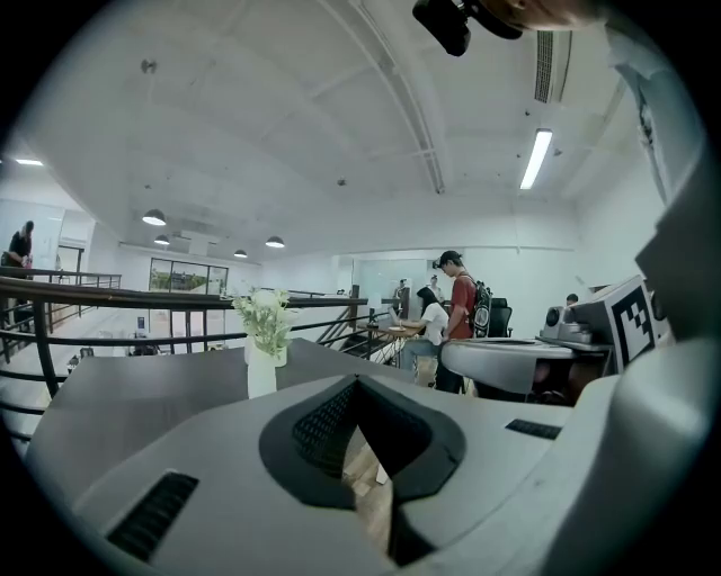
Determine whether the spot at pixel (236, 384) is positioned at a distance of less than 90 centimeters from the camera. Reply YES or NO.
YES.
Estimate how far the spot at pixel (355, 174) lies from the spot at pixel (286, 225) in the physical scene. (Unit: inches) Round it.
129 inches.
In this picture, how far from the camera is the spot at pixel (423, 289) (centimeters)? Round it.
200 centimeters.
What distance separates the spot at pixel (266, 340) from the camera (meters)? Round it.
0.38 meters.
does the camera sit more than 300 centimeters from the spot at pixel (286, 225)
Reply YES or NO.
YES.
